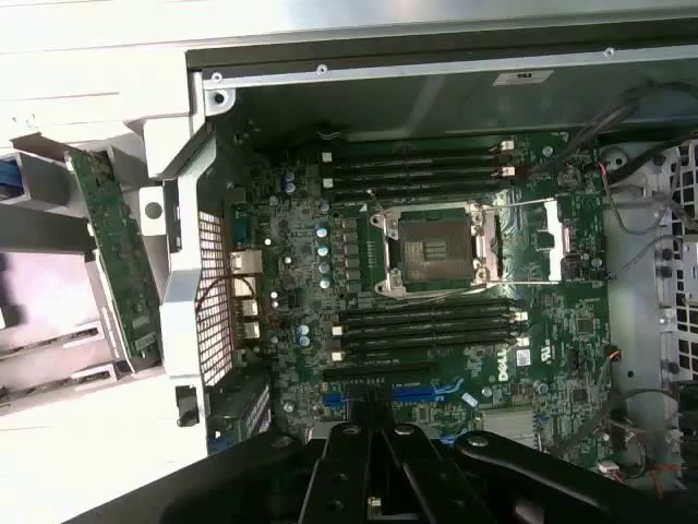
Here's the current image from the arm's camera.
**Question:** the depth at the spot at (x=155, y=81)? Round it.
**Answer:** It's 0.20m away.

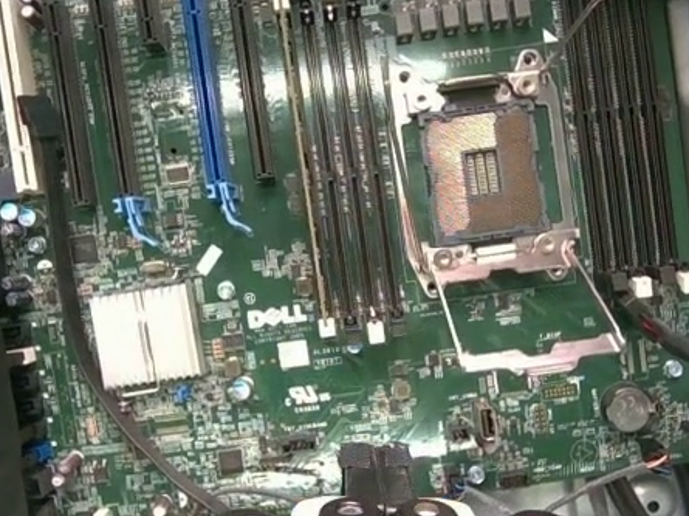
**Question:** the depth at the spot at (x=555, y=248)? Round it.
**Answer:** It's 0.27m away.

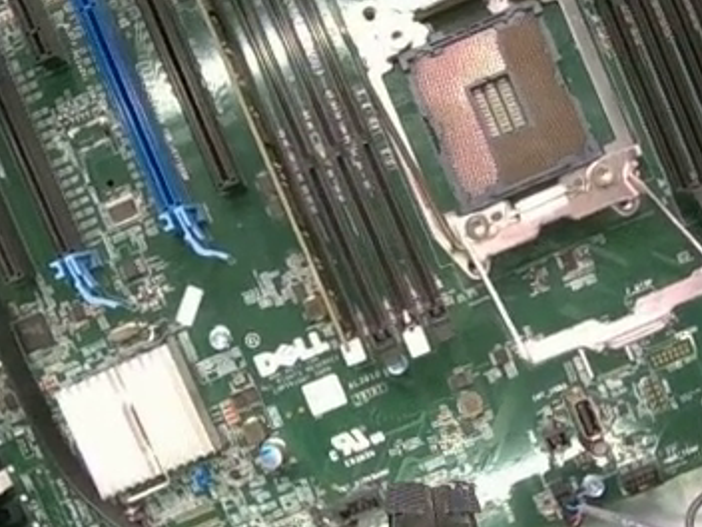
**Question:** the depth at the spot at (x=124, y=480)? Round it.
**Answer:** It's 0.27m away.

